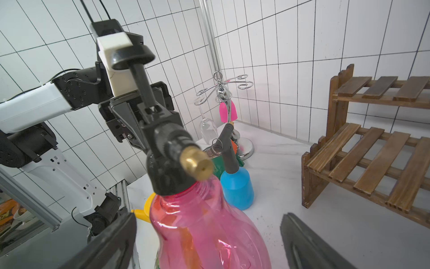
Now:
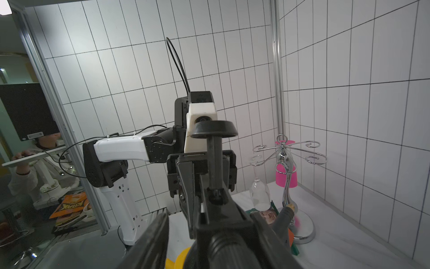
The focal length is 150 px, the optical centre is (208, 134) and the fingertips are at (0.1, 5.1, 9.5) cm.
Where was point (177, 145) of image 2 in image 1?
[103, 87]
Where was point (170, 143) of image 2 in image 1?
[93, 81]
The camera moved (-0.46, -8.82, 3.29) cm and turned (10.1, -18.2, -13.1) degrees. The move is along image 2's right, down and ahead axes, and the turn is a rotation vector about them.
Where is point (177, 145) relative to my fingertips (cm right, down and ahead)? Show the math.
Match in image 1: (103, 87)
Lens distortion: small, but non-square pixels can throw off triangulation
Estimated depth ≈ 31.8 cm
Right of the camera = (x − centre x) × depth ÷ focal length = (177 − 208) × 31.8 ÷ 150 = -6.6 cm
Down from the camera = (y − centre y) × depth ÷ focal length = (145 − 134) × 31.8 ÷ 150 = 2.3 cm
From the fingertips = (right, down, depth) − fingertips = (-6.6, 2.3, 31.8) − (0.1, 5.1, 9.5) = (-6.7, -2.8, 22.3) cm
Is that point where the fingertips would close? no
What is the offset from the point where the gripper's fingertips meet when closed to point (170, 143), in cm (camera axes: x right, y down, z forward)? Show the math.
Match in image 1: (93, 81)
Lens distortion: small, but non-square pixels can throw off triangulation
Estimated depth ≈ 33.2 cm
Right of the camera ≈ -8.4 cm
Down from the camera ≈ 1.7 cm
From the fingertips = (right, down, depth) − fingertips = (-8.4, 1.7, 33.2) − (0.1, 5.1, 9.5) = (-8.5, -3.4, 23.7) cm
Is that point where the fingertips would close? no
